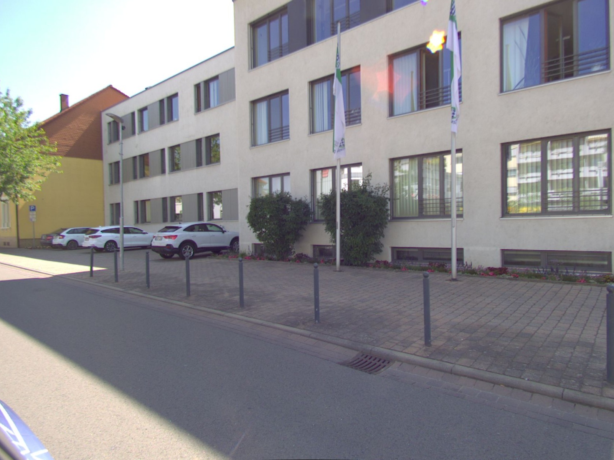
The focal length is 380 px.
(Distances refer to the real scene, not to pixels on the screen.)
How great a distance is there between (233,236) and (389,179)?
866 cm

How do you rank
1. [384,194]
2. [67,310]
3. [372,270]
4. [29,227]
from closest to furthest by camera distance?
[67,310], [372,270], [384,194], [29,227]

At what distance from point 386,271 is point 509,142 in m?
4.68

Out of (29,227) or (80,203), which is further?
(80,203)

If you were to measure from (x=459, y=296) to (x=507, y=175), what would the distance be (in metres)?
4.71

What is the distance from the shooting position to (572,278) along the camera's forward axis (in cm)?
814

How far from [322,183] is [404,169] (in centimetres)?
343

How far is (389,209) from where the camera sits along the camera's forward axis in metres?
12.1

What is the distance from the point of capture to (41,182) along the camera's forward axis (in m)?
29.4

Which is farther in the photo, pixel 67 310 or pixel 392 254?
pixel 392 254

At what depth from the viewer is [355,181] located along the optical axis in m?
13.7

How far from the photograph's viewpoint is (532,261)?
1046cm

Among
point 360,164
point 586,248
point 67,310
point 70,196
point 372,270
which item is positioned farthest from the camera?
point 70,196

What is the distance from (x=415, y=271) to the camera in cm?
1030

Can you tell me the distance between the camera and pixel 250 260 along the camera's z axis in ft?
47.8

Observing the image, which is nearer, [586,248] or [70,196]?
[586,248]

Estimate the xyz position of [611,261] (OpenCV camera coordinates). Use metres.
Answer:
(7.39, 0.75, 9.18)

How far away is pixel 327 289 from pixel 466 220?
15.9 feet

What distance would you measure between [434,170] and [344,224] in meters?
3.32

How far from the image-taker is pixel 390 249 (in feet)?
40.6

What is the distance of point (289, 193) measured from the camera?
15898 millimetres

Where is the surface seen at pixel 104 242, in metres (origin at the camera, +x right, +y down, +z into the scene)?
(-11.40, 0.66, 21.79)

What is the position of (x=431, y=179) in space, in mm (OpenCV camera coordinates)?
(3909, -1515, 11885)
